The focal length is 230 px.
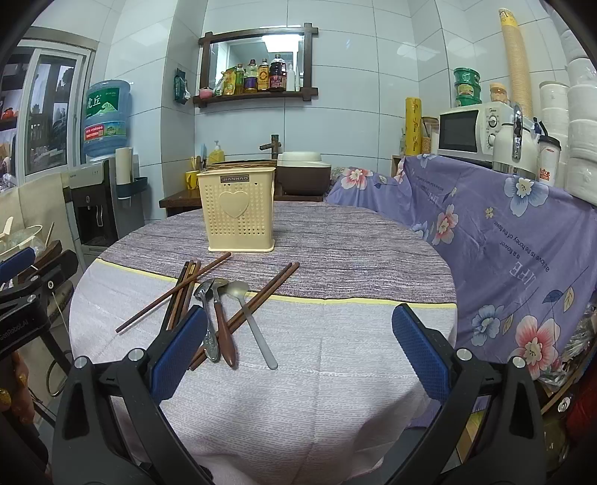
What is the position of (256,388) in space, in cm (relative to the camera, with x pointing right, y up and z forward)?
(-3.8, -13.1, 17.0)

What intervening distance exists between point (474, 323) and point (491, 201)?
1.214 feet

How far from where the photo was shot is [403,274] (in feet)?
1.149

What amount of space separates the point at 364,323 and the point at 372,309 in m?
0.030

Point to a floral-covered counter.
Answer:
[503,230]

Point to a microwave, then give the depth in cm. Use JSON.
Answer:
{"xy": [474, 130], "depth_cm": 64.1}

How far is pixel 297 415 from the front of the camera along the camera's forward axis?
0.474 feet

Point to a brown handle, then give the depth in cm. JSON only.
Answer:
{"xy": [224, 335], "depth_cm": 21.6}

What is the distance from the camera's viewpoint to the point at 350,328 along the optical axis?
244mm

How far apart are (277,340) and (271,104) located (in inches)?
54.08

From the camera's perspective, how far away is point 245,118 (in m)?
1.251

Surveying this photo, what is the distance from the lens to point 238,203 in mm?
400

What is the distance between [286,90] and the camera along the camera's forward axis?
3.665ft

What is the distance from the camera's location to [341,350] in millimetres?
215

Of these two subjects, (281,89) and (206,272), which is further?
(281,89)

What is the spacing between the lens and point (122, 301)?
0.265 m

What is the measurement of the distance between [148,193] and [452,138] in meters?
1.541

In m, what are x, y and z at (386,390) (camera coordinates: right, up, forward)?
(0.078, -0.134, 0.163)

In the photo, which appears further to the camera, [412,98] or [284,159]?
[412,98]

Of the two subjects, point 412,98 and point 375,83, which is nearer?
point 412,98

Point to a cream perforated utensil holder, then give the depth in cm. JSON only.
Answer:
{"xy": [239, 210], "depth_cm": 40.6}
